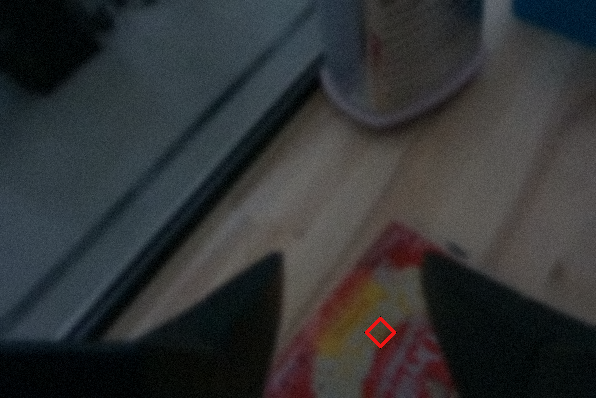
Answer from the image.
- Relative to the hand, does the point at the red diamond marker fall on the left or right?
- From what I can see, right.
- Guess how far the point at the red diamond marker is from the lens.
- The camera is 0.244m from the point at the red diamond marker.
